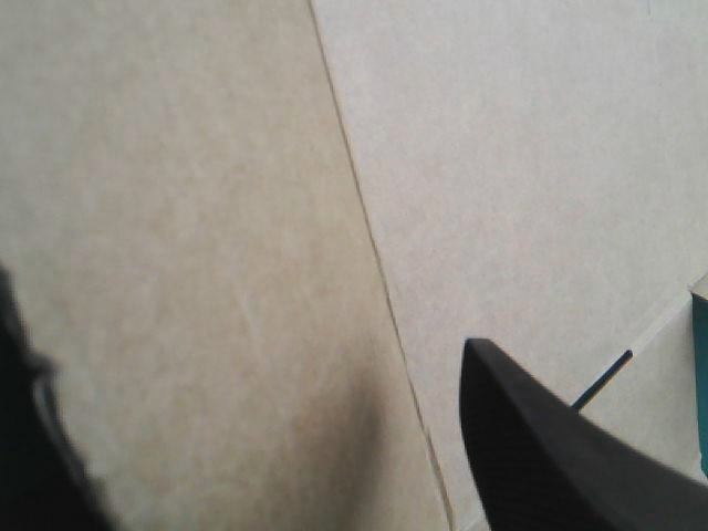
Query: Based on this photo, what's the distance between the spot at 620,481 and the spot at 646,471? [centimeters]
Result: About 0.5 cm.
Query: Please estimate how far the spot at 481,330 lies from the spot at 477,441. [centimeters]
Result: I'd say 8.7 cm.
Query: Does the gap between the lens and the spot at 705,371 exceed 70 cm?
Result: No.
